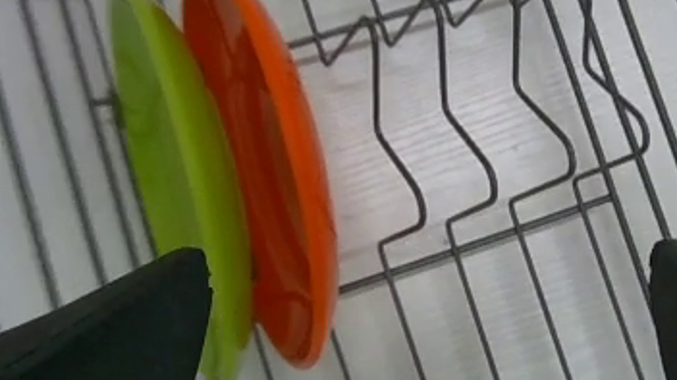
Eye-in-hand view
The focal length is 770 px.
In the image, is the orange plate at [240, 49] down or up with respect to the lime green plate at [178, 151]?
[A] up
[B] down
[A] up
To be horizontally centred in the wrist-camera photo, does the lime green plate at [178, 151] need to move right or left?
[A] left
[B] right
[B] right
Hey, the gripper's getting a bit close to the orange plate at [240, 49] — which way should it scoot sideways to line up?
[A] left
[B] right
[A] left
